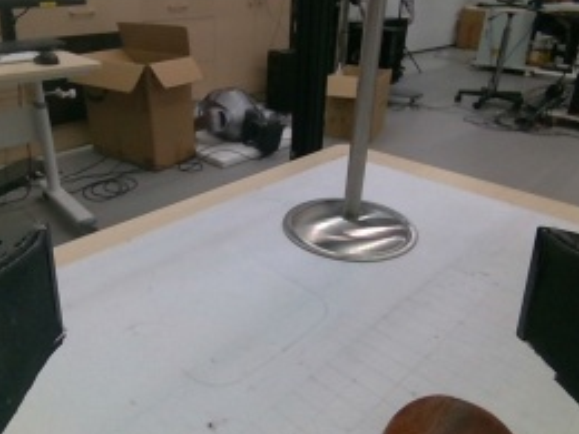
depth of point (234, 363): 14.1 inches.
camera-to-point (268, 185) distance: 26.1 inches.
front-most of point (335, 401), point (159, 112): Point (335, 401).
sensor-to-point (401, 87) distance: 158.8 inches.
distance from camera to point (564, 65): 175.5 inches.
line length point (370, 103) to point (268, 185): 8.5 inches.
distance from camera to point (370, 103): 19.3 inches.
